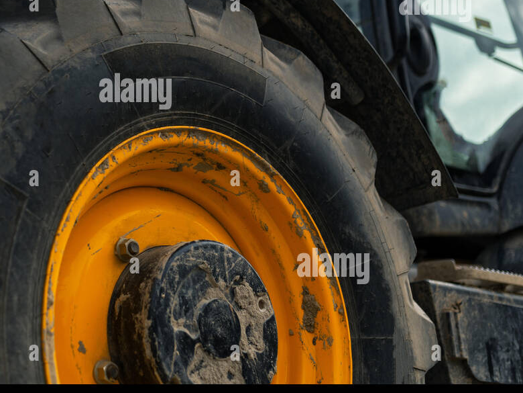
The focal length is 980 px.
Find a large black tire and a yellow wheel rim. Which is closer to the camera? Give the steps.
Large black tire: pixel (14, 221), depth ≈ 129.5 cm
Yellow wheel rim: pixel (178, 212), depth ≈ 164.9 cm
Depths: 129.5 < 164.9
Closer to the camera: large black tire
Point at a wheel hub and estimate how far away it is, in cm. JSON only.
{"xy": [193, 318], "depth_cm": 142.4}
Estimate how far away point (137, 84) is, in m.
1.483
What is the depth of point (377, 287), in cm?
169.1
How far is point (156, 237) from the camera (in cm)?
158.9
